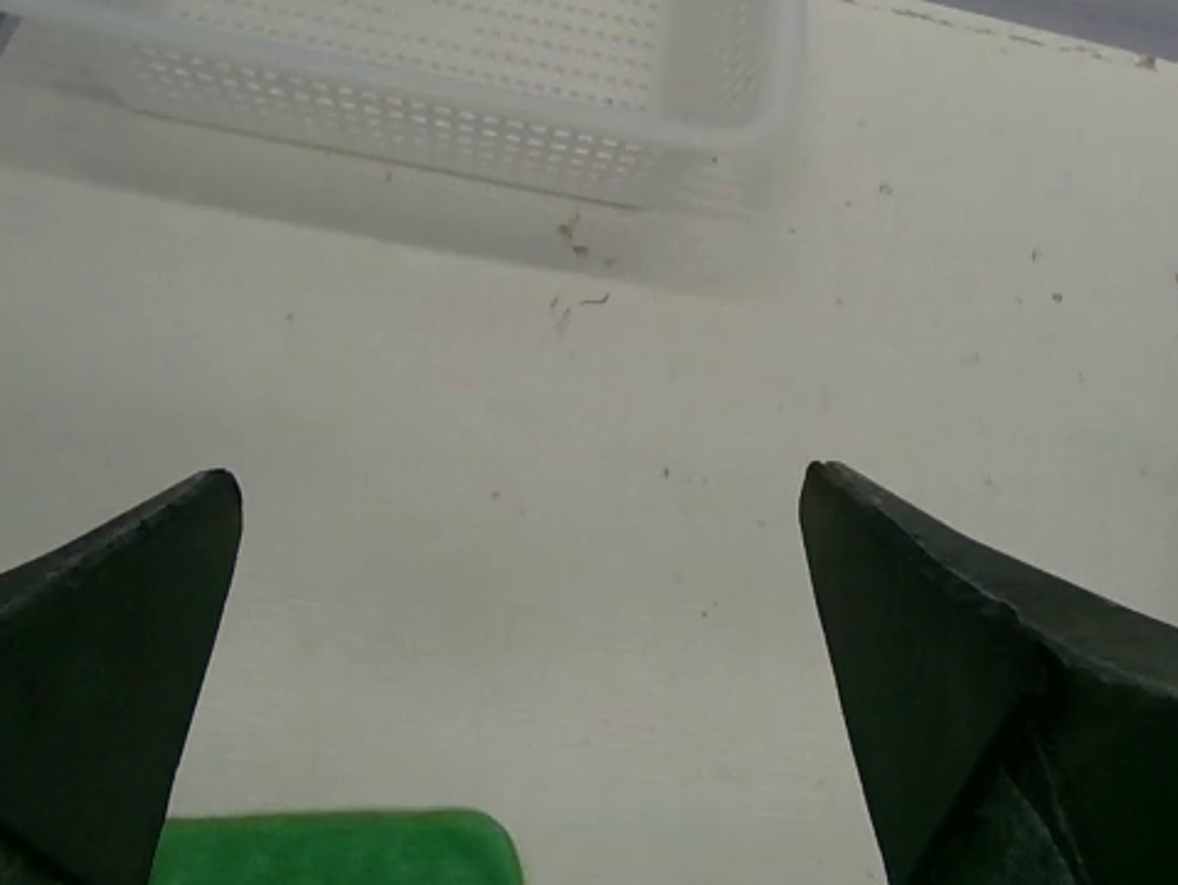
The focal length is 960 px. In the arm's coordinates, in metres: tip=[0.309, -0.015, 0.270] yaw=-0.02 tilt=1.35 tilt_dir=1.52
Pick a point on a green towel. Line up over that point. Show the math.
Green towel: pixel (370, 856)
Where the gripper would land: (446, 701)
Error right in the image: about -0.024 m
Error up in the image: about -0.052 m
Image right, in the arm's axes = (cos(yaw), sin(yaw)) = (cos(-0.02), sin(-0.02)) = (1.000, -0.020)
Image up, in the arm's axes = (-sin(yaw), cos(yaw)) = (0.020, 1.000)
Move = error right * image right + error up * image up = -0.024 * (1.000, -0.020) + (-0.052) * (0.020, 1.000) = (-0.025, -0.052) m
Goal = tip + move = (0.309, -0.015) + (-0.025, -0.052) = (0.284, -0.067) m
Length of the move = sqrt((-0.025)^2 + (-0.052)^2) = 0.058 m
Lined up before the move (within 0.02 m)? 0.058 >= 0.02, so no
